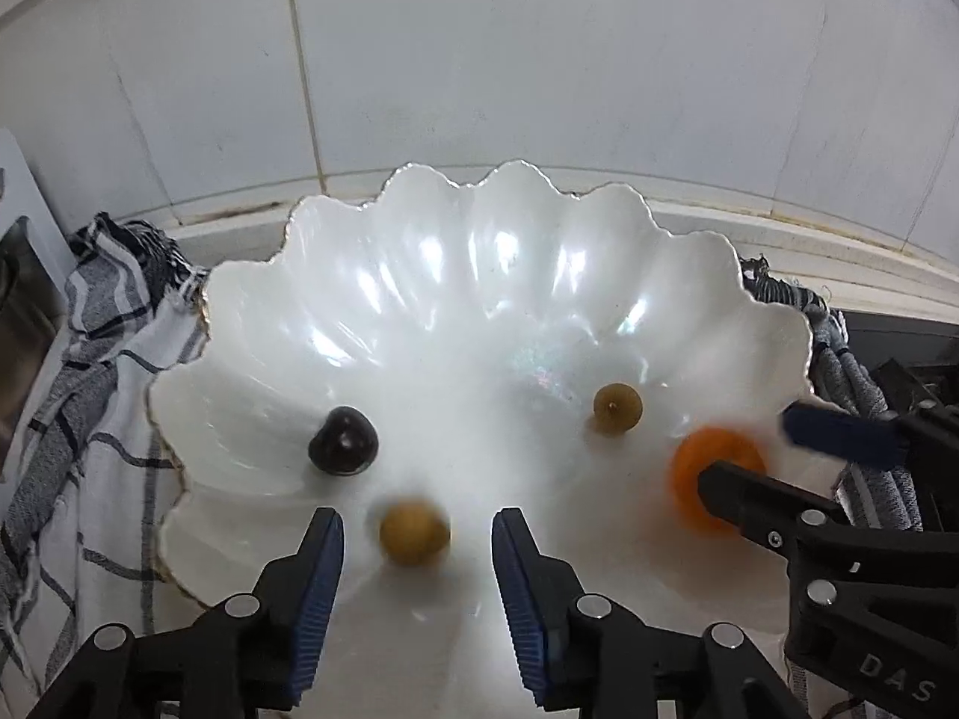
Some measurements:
In three-dimensional space, how far apart are the dark cherry at (345, 447) and the white scalloped bowl at (469, 315)?
Answer:
I'd say 10.5 centimeters.
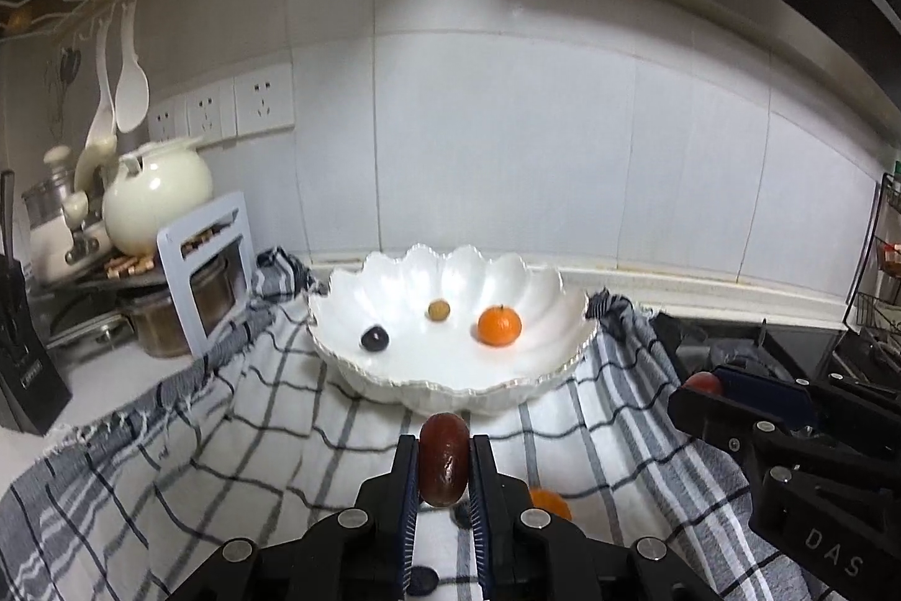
In three-dimensional space, how far apart are the scalloped bowl at (431, 367) and the orange at (500, 325)?
Answer:
I'd say 8.5 centimeters.
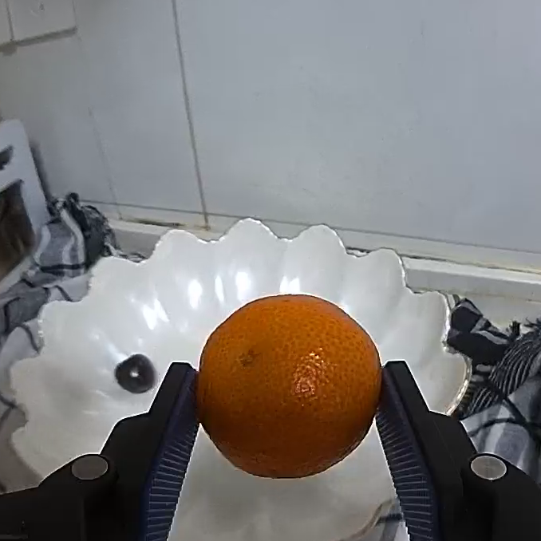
In three-dimensional space, how far apart are the bowl at (162, 306) and the orange at (290, 374)?
Answer:
I'd say 29.7 centimeters.
